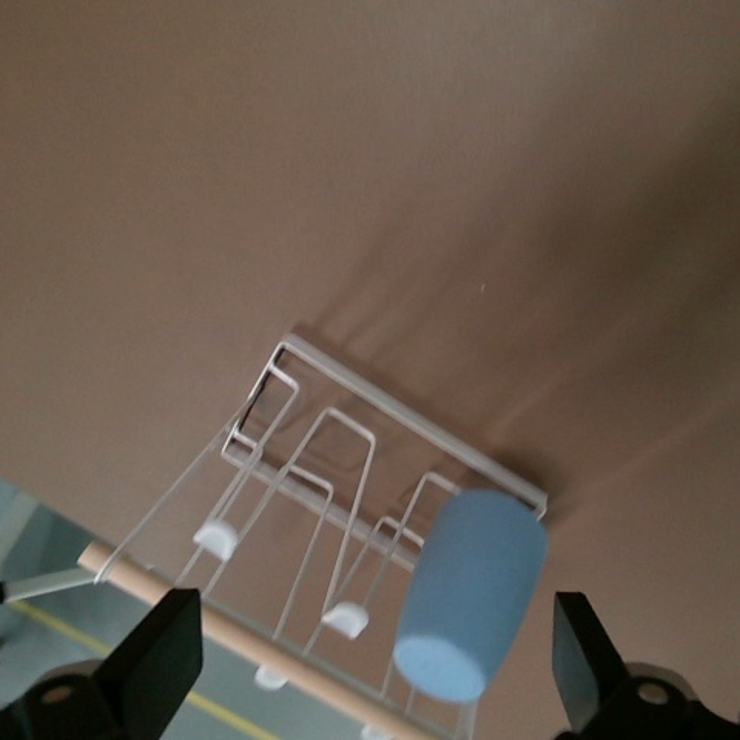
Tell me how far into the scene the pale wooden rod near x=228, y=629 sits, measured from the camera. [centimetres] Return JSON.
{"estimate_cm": 32.2}

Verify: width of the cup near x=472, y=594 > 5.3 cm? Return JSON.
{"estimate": true}

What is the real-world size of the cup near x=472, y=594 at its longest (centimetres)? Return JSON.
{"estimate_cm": 12.7}

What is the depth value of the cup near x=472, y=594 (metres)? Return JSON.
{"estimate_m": 0.334}

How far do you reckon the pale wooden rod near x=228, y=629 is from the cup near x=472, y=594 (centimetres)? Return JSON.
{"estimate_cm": 13.4}

